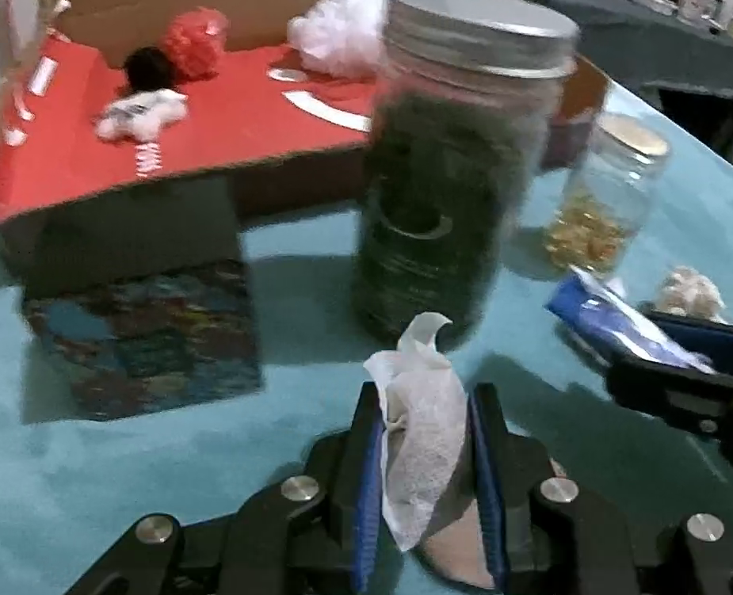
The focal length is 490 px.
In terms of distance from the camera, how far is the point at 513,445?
92 mm

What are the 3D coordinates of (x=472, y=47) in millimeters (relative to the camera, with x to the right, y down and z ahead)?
(25, -61, 105)

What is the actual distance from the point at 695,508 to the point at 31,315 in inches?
9.08

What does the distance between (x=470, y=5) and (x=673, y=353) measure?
0.13m

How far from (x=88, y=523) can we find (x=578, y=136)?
32.6 centimetres

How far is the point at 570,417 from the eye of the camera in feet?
0.56

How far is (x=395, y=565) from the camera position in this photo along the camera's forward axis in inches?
5.17

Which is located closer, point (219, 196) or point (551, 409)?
point (219, 196)

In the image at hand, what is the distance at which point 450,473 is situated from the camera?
10.4 centimetres

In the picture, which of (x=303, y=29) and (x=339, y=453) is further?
(x=303, y=29)

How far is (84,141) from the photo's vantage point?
258mm

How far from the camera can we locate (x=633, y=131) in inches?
7.38

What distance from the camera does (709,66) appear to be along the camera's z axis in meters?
0.99

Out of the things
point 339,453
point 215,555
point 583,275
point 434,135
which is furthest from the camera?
point 583,275

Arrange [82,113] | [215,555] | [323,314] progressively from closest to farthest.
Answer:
[215,555] < [323,314] < [82,113]

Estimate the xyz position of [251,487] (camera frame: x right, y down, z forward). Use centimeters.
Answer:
(-3.8, 6.1, 14.6)

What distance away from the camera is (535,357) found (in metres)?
0.19

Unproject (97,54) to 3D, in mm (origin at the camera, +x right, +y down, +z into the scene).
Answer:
(-237, -200, 331)

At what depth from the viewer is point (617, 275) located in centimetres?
23.4

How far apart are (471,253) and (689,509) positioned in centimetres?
13.0

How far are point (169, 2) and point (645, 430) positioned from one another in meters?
0.45

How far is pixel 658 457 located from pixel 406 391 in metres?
0.12
